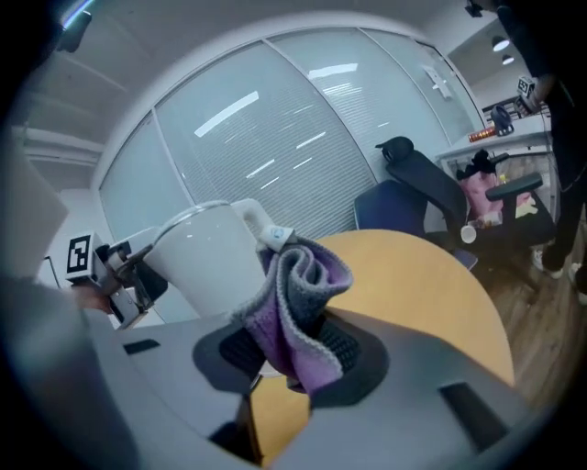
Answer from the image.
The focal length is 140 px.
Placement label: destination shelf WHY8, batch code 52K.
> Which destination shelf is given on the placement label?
Shelf WHY8
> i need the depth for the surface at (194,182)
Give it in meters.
0.752 m
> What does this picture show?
A gripper holds a bunched purple and grey cloth beside a white vessel, above a round wooden-coloured table in an office.
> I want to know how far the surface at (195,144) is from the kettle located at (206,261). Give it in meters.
1.017 m
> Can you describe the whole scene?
In an office-like room with glass partitions and blinds, a gripper holds a purple and grey cloth over a round, light wood-coloured table. To the left is a white vessel with a handle, next to another device carrying a black-and-white marker cube. Chairs, a desk and part of a person in dark clothes are on the right.
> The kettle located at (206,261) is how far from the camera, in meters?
0.141 m
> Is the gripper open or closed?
It is closed on a cloth.
